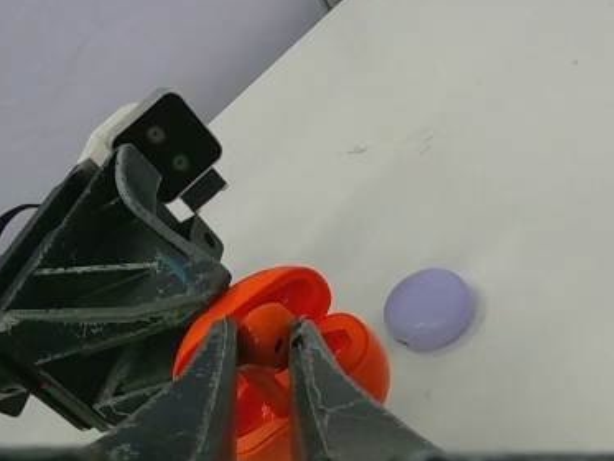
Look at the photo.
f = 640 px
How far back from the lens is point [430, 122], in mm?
508 millimeters
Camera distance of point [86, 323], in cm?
18.3 centimeters
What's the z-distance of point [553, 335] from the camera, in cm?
31.7 centimeters
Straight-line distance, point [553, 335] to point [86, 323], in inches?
9.0 inches
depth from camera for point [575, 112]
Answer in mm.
430 millimeters
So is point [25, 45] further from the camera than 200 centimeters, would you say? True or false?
false
